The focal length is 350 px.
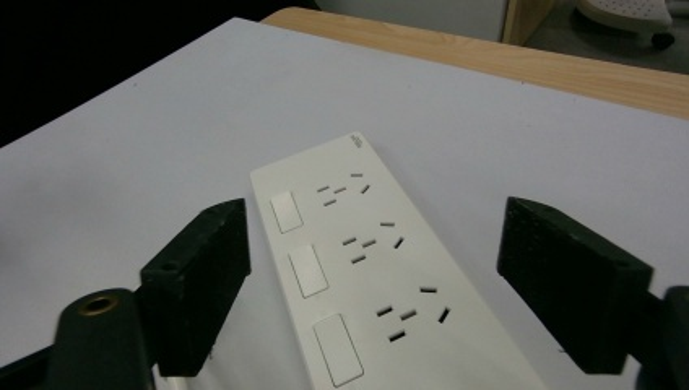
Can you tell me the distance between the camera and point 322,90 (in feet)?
1.130

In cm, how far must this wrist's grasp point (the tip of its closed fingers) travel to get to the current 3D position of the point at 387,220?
8.8

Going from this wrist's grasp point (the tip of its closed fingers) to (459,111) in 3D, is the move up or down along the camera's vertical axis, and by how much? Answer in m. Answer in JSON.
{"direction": "up", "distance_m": 0.075}

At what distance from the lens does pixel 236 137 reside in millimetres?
316

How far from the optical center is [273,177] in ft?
0.776

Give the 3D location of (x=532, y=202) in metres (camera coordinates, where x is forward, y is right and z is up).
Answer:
(0.097, 0.052, -0.002)

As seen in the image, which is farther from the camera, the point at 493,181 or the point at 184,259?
the point at 493,181

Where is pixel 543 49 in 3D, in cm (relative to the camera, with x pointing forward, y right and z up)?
(142.9, 81.3, 59.1)

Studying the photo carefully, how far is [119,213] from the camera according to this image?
274mm

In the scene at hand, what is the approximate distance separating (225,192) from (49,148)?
22.7 centimetres

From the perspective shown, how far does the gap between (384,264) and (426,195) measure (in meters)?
0.075

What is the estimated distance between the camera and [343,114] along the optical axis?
0.312 m

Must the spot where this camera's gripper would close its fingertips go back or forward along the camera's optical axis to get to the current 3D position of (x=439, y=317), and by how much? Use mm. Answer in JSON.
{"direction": "forward", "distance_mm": 46}

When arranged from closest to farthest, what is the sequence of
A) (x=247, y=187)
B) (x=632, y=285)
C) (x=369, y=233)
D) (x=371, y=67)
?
(x=632, y=285), (x=369, y=233), (x=247, y=187), (x=371, y=67)

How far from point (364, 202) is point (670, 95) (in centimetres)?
28.5

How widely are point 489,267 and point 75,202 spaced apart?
0.321 m

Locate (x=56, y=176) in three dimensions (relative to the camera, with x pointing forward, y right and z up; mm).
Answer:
(320, -263, 17)

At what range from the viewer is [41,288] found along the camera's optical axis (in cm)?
23.7

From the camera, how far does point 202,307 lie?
0.073 m

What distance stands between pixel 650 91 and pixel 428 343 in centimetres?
30.8

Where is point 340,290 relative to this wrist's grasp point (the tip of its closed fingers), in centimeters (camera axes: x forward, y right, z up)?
(6.2, -1.1, -4.1)

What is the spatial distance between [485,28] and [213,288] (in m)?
1.479

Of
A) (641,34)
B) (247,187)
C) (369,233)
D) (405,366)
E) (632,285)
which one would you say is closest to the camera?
(632,285)

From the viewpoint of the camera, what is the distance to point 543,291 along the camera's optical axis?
0.089 meters

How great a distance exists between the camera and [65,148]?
0.349 metres

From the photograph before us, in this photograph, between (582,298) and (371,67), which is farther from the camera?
(371,67)

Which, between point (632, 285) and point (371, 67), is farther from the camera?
point (371, 67)
